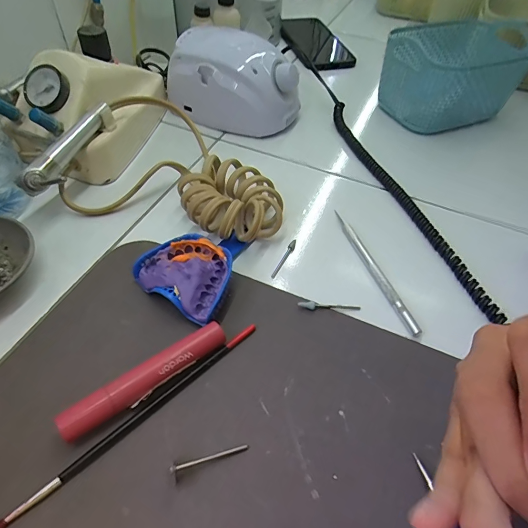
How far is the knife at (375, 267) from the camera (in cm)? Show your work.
Opposite edges: (335, 211), (419, 337)
True span across the line of sight ≈ 12.5 cm
Apparent span = √((419 − 335)² + (337 − 211)²) = 151 px
Focal length ≈ 370 px
Distance = focal length × true span ÷ apparent span = 370 × 12.5 ÷ 151 = 30.6 cm
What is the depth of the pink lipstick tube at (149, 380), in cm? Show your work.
Opposite edges: (58, 431), (224, 332)
True span across the line of sight ≈ 12.0 cm
Apparent span = √((224 − 58)² + (431 − 332)²) = 193 px
Distance = focal length × true span ÷ apparent span = 370 × 12.0 ÷ 193 = 23.0 cm
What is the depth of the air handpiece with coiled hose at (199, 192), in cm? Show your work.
Opposite edges: (23, 170), (283, 214)
True span across the line of sight ≈ 24.0 cm
Apparent span = √((283 − 23)² + (214 − 170)²) = 264 px
Distance = focal length × true span ÷ apparent span = 370 × 24.0 ÷ 264 = 33.6 cm
